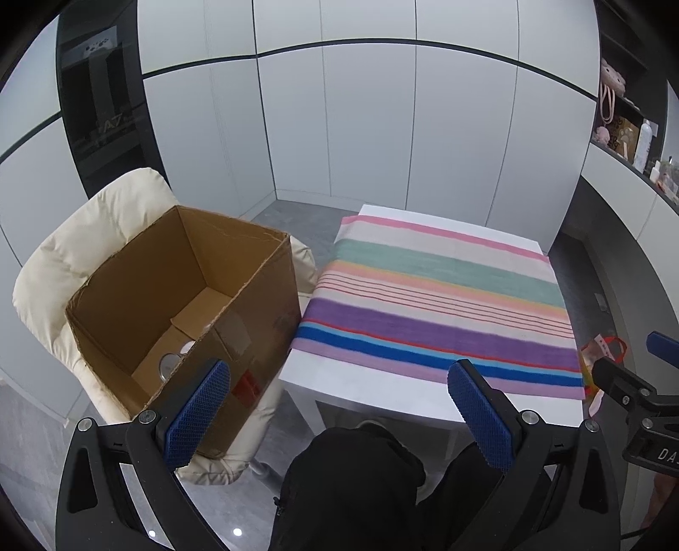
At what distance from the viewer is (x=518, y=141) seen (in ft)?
2.802

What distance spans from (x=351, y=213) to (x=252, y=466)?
1.405 meters

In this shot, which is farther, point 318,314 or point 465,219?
point 465,219

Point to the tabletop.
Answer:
[368,393]

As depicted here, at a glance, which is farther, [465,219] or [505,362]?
[465,219]

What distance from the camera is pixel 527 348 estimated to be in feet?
1.224

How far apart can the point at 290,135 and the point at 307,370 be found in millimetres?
1427

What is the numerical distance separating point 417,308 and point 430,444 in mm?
561

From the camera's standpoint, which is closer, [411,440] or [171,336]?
[171,336]

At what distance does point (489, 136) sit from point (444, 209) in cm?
48.7

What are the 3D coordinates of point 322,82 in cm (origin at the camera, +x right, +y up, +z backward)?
(-7.8, 105.4, -104.4)

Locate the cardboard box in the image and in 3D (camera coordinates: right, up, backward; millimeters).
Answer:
[178, 305], at (-343, -41, -485)

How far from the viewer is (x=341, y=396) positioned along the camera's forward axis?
0.350m

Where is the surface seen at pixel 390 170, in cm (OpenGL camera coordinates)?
(28.0, 61.9, -127.6)

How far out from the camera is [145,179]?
47.9cm

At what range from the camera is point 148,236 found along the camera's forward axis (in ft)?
1.215

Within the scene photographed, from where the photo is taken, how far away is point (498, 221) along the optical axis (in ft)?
3.901

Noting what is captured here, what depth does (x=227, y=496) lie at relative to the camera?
1.774ft

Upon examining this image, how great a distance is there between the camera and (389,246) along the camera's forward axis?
1.908 ft
